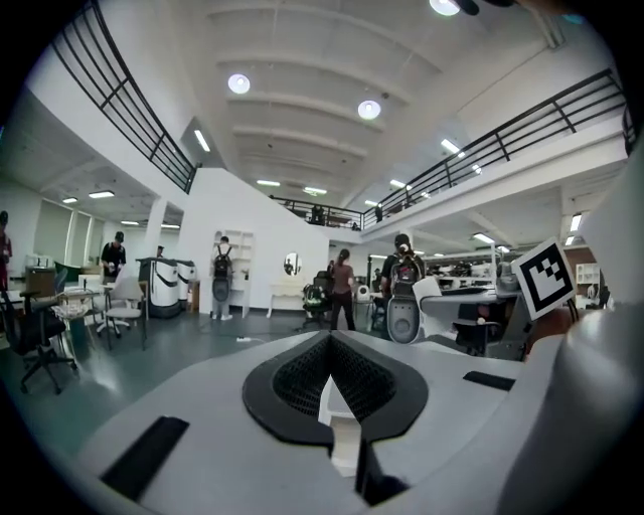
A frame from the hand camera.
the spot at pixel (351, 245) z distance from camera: 5.87 metres.
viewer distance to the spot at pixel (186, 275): 2.36 metres.
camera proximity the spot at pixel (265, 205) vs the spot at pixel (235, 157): The spot at pixel (265, 205).
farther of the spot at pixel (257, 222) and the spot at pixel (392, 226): The spot at pixel (392, 226).
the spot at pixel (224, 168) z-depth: 4.44 metres.
